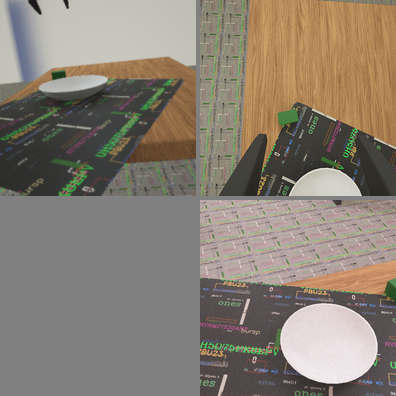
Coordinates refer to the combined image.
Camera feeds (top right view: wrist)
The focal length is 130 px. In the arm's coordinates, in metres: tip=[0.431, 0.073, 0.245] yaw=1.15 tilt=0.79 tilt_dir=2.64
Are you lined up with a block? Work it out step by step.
Block: at (287, 117)
Spot straight below the gripper: (296, 124)
Gap right in the image ≈ -0.019 m
Gap up in the image ≈ 0.017 m
Image right, in the arm's axes = (cos(yaw), sin(yaw)) = (cos(1.15), sin(1.15)) = (0.408, 0.913)
Image up, in the arm's axes = (-sin(yaw), cos(yaw)) = (-0.913, 0.408)
Move = gap right · image right + gap up · image up = -0.019 · (0.408, 0.913) + 0.017 · (-0.913, 0.408) = (-0.023, -0.010) m
Target = tip + move = (0.431, 0.073) + (-0.023, -0.010) = (0.408, 0.063) m
Distance to move = √((-0.023)² + (-0.010)²) = 0.025 m
Lined up (within 0.02 m)? 0.025 ≥ 0.02, so no
